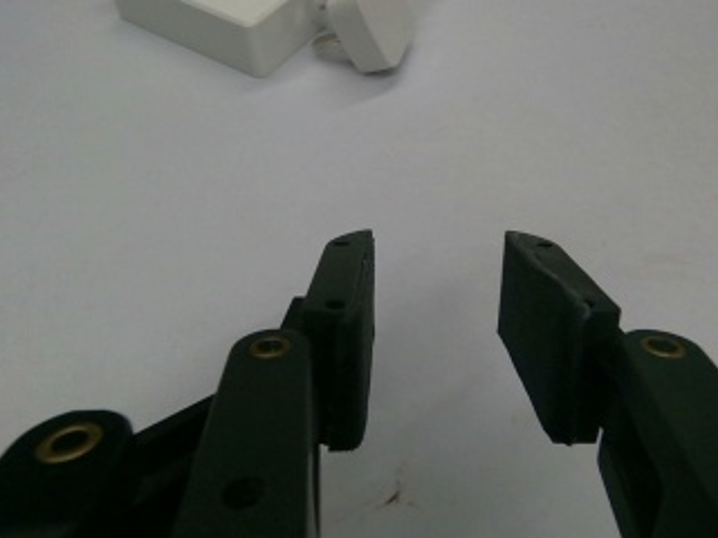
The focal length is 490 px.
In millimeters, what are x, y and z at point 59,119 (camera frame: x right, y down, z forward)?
(-118, -59, 204)

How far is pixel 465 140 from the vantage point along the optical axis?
0.620ft

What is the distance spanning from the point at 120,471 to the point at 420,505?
0.280 feet

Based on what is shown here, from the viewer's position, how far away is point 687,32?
220mm

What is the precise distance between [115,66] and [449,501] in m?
0.218

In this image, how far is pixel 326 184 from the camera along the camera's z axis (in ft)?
0.591

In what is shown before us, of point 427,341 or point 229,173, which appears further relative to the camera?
point 229,173

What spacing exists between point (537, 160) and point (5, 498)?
17.9 centimetres

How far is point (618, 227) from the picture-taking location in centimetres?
16.4

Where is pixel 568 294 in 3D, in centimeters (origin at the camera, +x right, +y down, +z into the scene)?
(3.5, 0.4, 7.7)

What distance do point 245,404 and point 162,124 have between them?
0.552 ft

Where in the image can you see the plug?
[371,32]

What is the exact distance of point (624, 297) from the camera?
0.493 ft

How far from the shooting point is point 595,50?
21.6cm

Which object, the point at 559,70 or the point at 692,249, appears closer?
the point at 692,249

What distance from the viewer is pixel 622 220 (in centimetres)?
16.6

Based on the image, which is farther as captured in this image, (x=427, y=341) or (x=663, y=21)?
(x=663, y=21)

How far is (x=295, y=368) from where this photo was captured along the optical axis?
0.069 metres
